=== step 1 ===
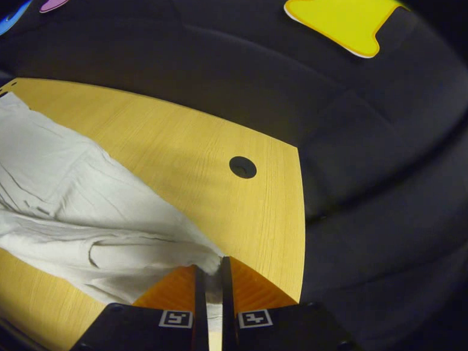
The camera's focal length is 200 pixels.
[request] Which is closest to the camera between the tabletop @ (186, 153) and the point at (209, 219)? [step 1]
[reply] The point at (209, 219)
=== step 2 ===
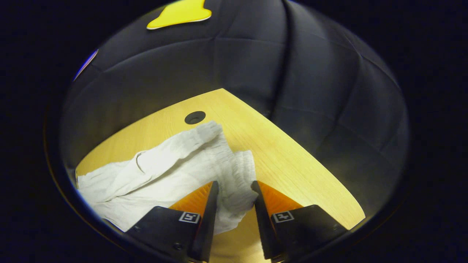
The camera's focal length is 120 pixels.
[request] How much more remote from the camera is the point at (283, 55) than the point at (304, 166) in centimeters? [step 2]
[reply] About 17.8 centimetres
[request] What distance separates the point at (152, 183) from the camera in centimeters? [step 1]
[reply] About 25.7 centimetres
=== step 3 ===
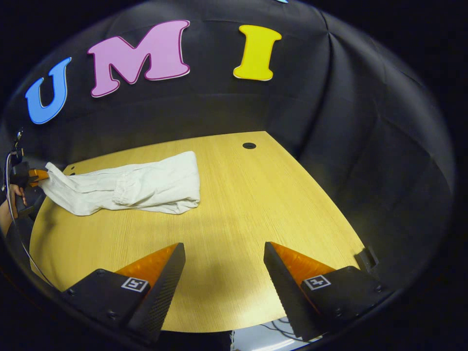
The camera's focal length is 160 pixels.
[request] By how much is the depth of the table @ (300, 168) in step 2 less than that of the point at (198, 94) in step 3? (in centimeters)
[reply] 30.2 centimetres
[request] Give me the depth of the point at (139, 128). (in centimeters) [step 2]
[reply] About 31.2 centimetres
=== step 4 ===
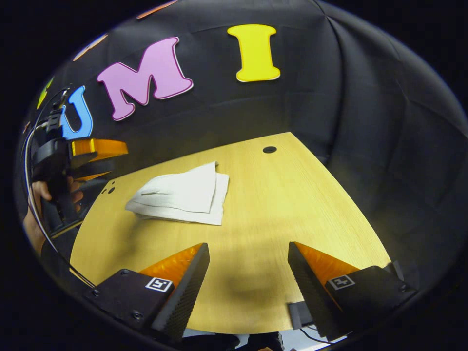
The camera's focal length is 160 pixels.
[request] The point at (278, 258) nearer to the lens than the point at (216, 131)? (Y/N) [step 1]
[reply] Y
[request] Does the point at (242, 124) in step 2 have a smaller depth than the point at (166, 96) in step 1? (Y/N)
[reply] Y
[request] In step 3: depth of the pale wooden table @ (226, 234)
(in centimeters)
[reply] About 32.5 centimetres
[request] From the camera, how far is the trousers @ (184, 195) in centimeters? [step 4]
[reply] About 43.3 centimetres
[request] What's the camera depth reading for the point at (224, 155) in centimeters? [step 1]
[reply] About 35.0 centimetres
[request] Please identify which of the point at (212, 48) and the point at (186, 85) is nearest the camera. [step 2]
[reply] The point at (212, 48)
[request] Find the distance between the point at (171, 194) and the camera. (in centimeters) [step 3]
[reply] About 36.6 centimetres
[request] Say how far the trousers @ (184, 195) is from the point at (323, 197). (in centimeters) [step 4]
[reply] About 38.1 centimetres
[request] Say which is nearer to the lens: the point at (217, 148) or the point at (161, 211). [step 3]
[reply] The point at (161, 211)
